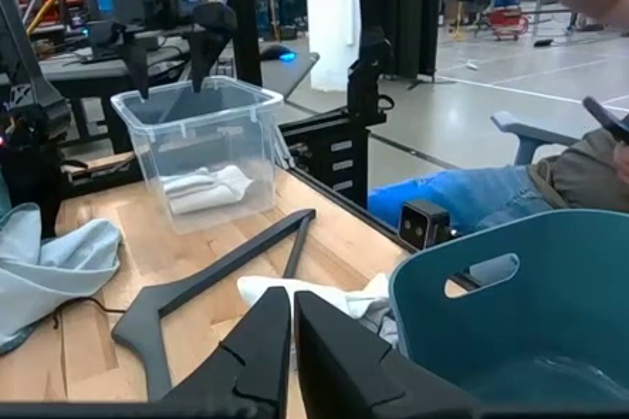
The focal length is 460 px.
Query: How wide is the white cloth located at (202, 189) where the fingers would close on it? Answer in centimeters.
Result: about 5.2 centimeters
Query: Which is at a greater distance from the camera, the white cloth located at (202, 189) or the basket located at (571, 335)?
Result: the white cloth
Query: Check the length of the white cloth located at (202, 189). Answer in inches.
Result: about 4.3 inches
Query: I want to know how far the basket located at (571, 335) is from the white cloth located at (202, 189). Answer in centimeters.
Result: about 40.5 centimeters
